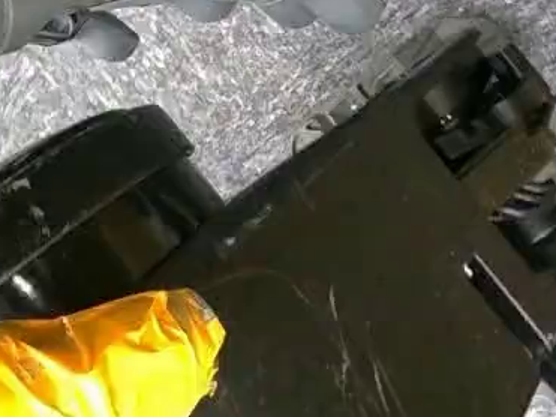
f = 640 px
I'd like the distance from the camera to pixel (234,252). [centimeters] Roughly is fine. 16
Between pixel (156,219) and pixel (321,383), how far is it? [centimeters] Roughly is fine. 6
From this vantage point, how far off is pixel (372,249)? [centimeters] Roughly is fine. 18
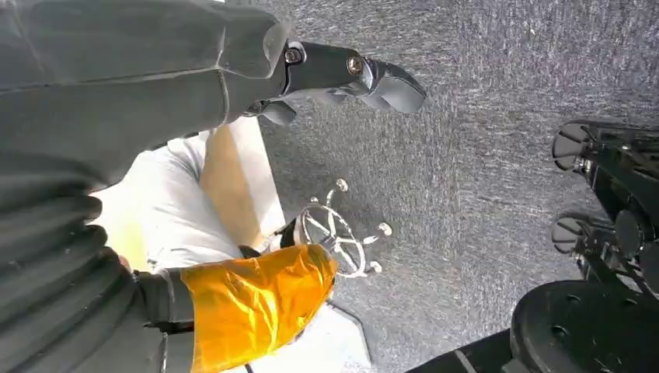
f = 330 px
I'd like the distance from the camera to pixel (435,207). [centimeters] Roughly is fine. 100
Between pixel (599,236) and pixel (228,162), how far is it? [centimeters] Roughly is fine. 132
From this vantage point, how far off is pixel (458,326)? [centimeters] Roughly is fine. 120
